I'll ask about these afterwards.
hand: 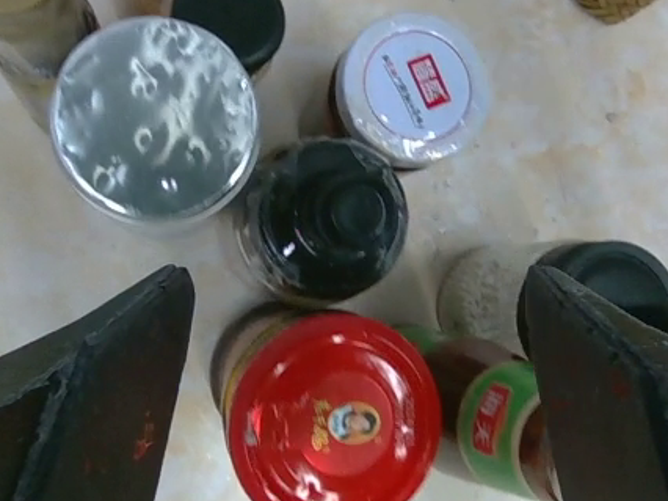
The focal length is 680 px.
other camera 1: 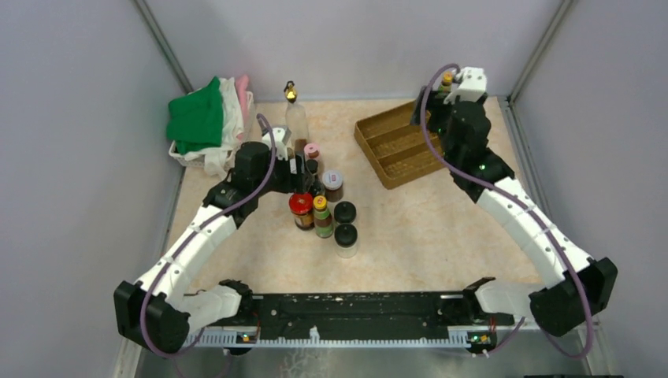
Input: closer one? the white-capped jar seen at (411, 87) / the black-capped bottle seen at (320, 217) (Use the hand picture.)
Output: the black-capped bottle
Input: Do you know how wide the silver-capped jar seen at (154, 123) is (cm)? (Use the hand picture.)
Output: about 5.5cm
